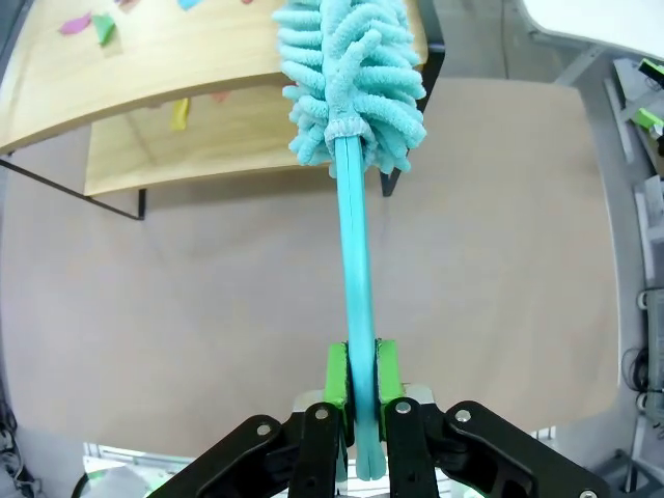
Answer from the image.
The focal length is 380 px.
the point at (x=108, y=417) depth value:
21 inches.
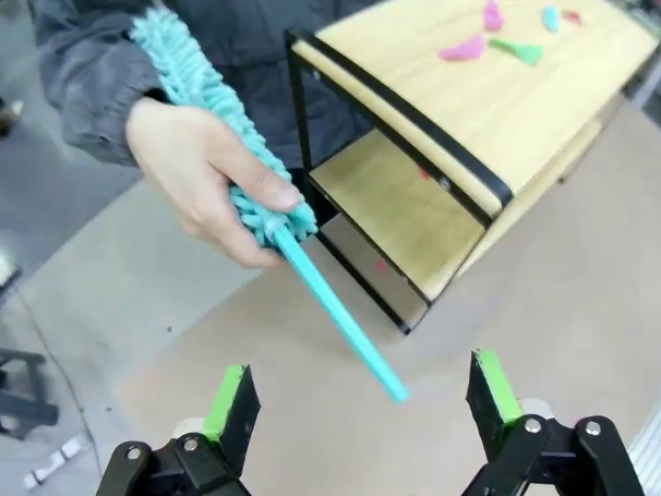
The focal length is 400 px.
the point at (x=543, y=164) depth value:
9 inches.
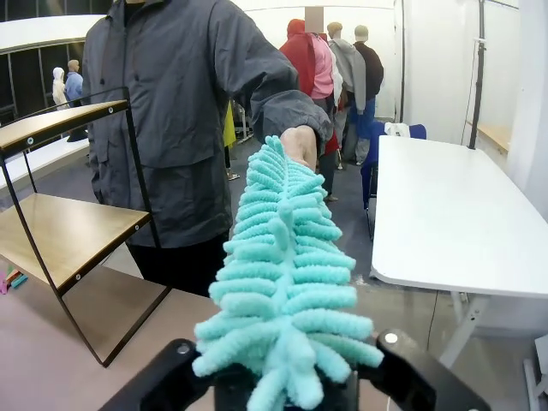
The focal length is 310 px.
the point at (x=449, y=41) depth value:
100 inches.
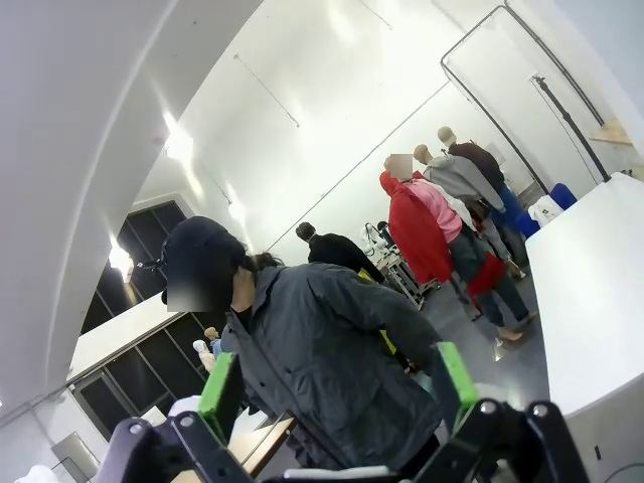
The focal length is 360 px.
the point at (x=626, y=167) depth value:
62 inches.
